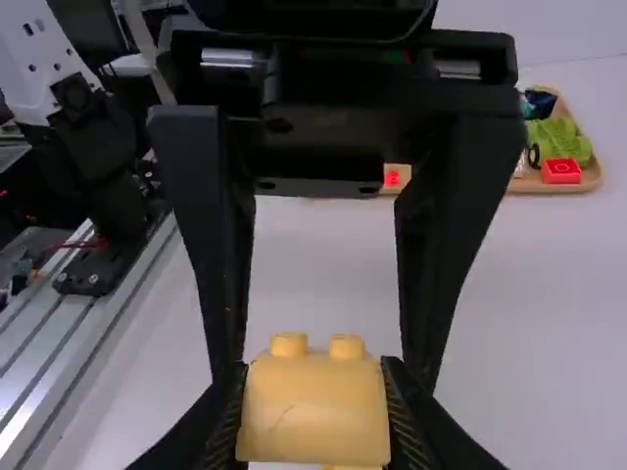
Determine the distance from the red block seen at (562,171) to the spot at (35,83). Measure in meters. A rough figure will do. 0.51 m
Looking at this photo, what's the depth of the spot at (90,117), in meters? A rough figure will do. 0.34 m
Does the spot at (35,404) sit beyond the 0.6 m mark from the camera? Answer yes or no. no
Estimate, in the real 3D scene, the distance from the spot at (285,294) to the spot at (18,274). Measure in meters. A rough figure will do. 0.30 m
